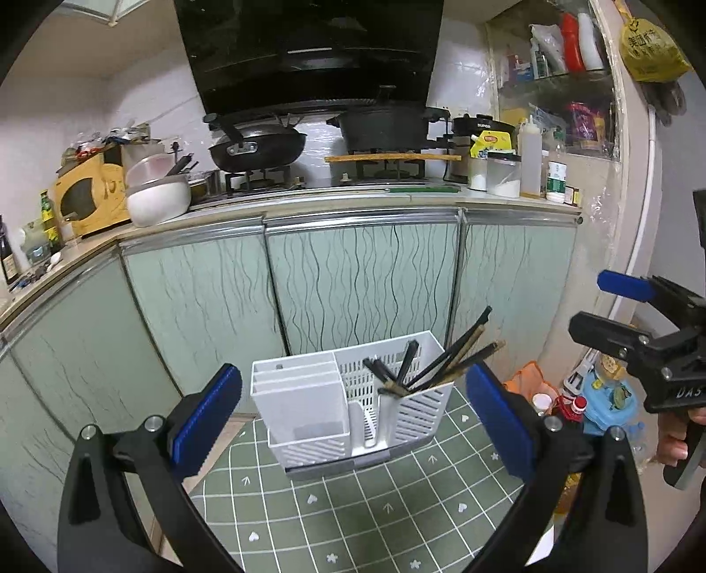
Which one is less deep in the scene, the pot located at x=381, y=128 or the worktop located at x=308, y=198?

worktop

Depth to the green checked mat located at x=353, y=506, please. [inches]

12

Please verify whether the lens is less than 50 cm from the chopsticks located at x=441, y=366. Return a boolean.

True

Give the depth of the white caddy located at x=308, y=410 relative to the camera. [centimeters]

29

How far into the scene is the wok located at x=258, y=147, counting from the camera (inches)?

25

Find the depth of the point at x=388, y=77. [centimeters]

77

